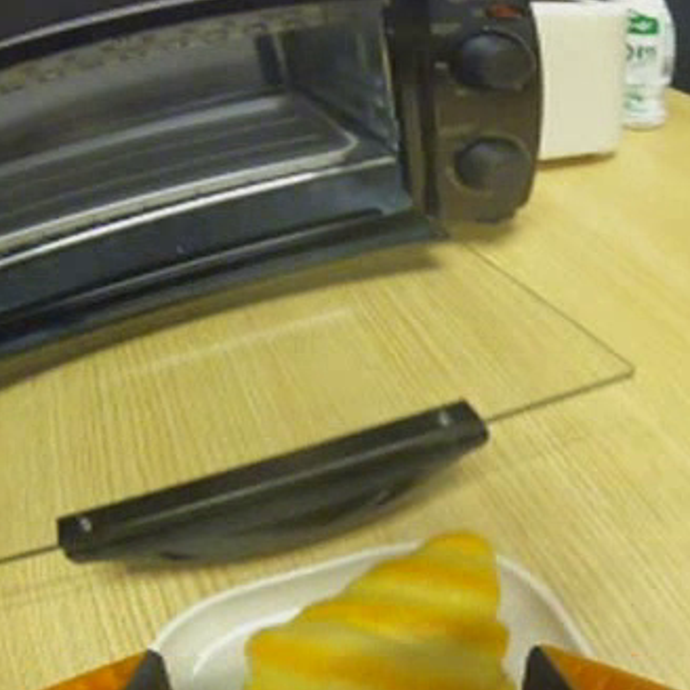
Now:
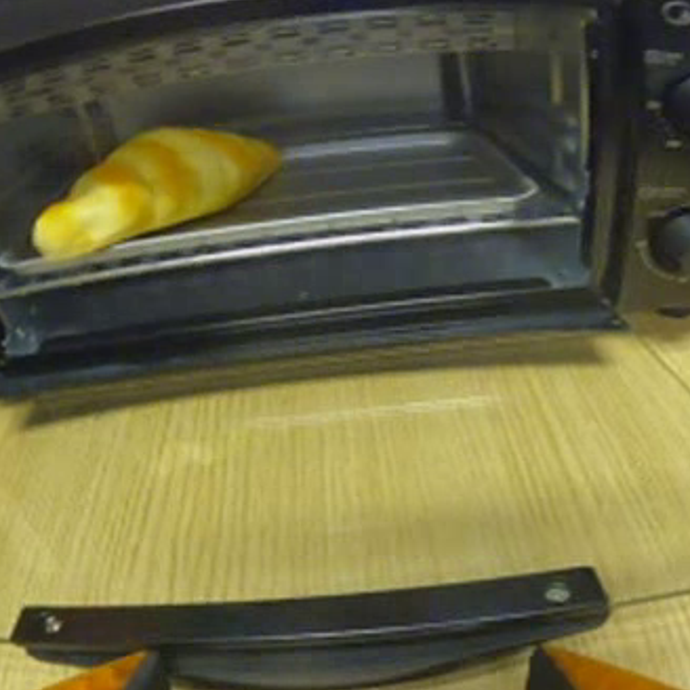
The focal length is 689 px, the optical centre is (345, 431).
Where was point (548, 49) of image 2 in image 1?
[351, 25]
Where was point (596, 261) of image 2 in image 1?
[415, 188]
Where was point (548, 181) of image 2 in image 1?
[364, 131]
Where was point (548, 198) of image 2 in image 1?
[367, 145]
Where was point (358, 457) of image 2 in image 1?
[261, 368]
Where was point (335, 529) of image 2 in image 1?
[260, 423]
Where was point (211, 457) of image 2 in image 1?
[142, 391]
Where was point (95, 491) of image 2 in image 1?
[54, 437]
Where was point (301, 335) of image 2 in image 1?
[190, 282]
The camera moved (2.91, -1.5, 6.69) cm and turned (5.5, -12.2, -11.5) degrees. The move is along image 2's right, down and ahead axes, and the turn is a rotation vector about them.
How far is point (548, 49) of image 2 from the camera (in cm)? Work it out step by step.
Same point in image 1: (351, 25)
Lens distortion: too large to triangulate
Estimated depth ≈ 23.5 cm
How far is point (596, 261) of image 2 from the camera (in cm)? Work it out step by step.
Same point in image 1: (415, 188)
Lens distortion: too large to triangulate
Estimated depth ≈ 26.7 cm
